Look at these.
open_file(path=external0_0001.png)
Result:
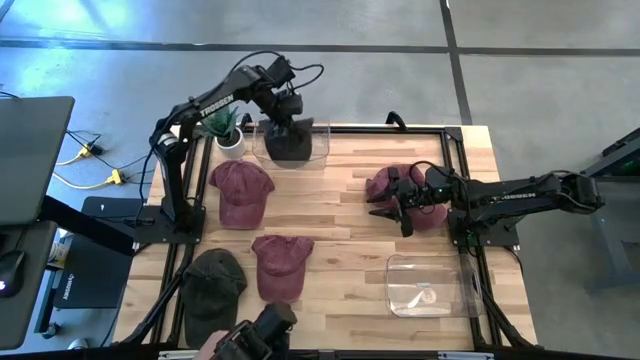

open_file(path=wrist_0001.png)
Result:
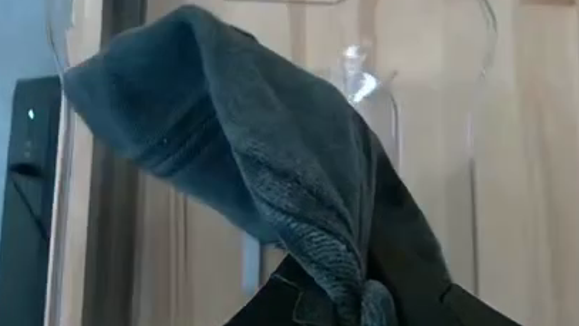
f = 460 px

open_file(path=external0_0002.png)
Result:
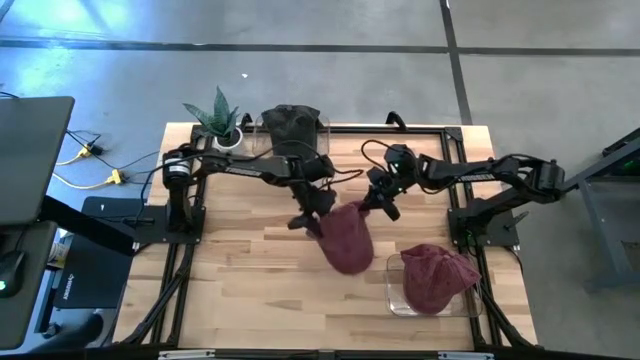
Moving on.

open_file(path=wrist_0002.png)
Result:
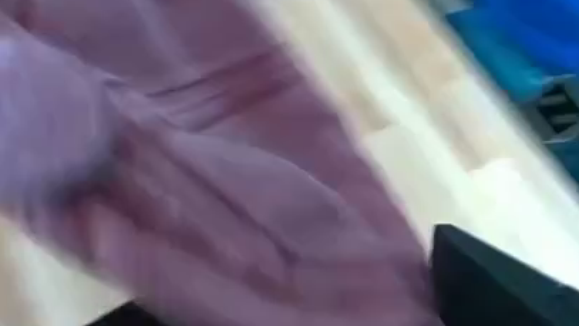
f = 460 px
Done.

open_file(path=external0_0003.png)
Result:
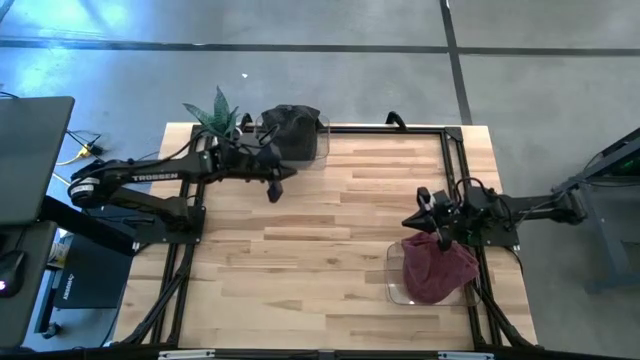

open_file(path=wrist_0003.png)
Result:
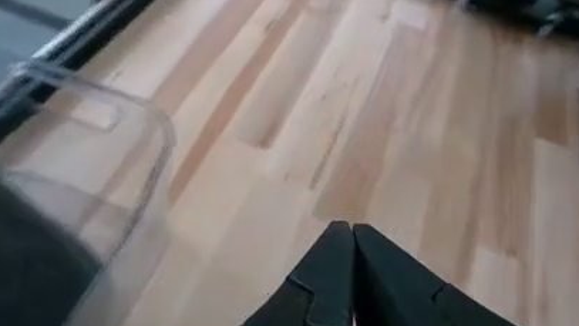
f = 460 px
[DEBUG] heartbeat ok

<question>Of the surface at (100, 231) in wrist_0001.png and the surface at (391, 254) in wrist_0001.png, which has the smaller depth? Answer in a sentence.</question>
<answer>The surface at (391, 254) in wrist_0001.png is in front.</answer>
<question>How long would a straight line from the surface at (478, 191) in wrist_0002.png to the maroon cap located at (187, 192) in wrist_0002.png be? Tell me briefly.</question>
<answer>Around 269 millimetres, point to point.</answer>
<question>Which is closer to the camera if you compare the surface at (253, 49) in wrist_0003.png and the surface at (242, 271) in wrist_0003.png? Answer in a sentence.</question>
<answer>The closer one is the surface at (242, 271) in wrist_0003.png.</answer>
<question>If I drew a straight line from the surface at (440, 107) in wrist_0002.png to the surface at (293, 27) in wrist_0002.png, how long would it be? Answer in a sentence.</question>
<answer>The distance is about 126 millimetres.</answer>
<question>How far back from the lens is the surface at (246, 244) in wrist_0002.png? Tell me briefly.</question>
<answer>Approximately 92 millimetres.</answer>
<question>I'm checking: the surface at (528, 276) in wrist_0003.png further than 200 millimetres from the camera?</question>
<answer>Yes</answer>
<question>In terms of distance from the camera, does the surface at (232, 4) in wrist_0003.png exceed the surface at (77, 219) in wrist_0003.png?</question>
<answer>Yes</answer>
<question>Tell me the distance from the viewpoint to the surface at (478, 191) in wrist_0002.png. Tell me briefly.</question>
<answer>Maybe 316 millimetres.</answer>
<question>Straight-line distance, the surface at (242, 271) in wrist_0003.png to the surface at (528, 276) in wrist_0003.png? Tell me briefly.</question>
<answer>Around 217 millimetres, point to point.</answer>
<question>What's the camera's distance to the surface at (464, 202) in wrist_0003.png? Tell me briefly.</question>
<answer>Close to 378 millimetres.</answer>
